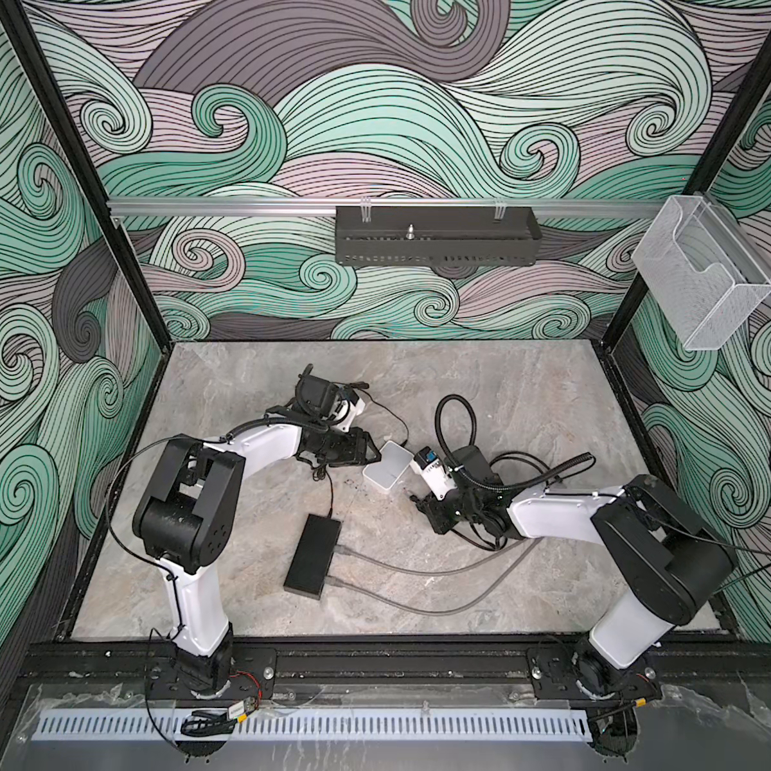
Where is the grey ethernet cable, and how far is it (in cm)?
(344, 550), 87.3 cm
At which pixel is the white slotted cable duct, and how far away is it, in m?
(50, 724), 0.704 m
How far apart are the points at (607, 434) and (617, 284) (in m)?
0.388
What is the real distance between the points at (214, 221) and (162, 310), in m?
0.312
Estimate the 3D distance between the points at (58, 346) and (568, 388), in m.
1.112
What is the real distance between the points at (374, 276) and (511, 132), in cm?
41.5
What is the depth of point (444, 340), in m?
1.279
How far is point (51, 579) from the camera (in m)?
0.834
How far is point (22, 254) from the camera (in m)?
0.772
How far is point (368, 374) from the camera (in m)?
1.173
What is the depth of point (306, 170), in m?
0.946
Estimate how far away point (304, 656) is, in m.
0.775
